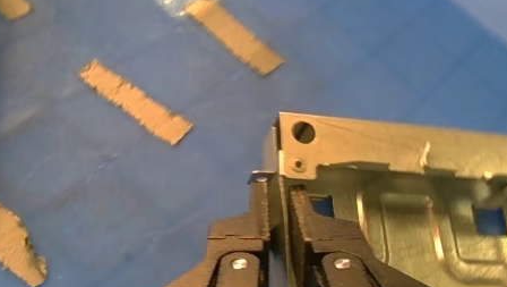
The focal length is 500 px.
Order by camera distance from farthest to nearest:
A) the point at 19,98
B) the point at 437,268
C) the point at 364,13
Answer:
the point at 364,13 → the point at 19,98 → the point at 437,268

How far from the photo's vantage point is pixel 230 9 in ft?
0.96

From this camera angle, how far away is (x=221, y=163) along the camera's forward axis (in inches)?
9.38

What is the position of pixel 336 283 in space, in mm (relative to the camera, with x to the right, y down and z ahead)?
(17, 29, 101)

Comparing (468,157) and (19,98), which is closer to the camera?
(468,157)

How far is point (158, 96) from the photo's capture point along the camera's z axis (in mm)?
250

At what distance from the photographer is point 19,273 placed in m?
0.19

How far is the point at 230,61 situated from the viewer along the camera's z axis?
272 millimetres

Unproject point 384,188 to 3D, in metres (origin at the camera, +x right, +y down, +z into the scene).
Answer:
(0.044, 0.015, 0.166)

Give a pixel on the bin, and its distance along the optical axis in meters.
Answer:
(452, 19), 0.335 meters

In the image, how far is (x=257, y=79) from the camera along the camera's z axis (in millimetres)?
270

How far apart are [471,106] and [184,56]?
0.17 m

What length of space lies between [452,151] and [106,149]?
0.487 ft

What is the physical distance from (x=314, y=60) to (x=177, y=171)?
0.354 ft

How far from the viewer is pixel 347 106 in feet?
0.91

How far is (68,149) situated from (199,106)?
0.219 feet

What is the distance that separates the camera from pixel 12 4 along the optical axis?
25.6 centimetres

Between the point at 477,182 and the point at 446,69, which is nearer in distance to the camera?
the point at 477,182
